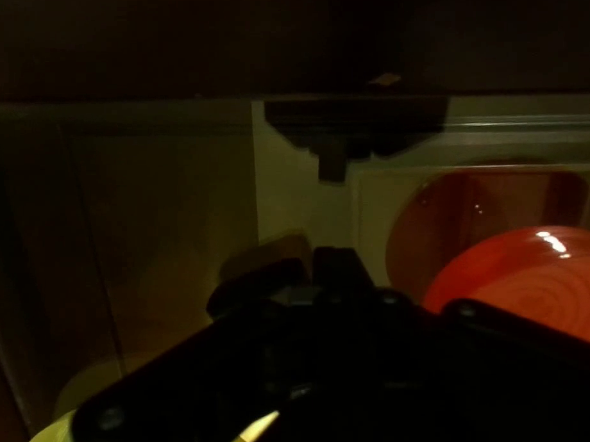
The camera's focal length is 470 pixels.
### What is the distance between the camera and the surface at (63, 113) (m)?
0.21 meters.

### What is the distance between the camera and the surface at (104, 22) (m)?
0.18 meters.

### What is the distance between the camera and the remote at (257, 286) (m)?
0.22 meters.

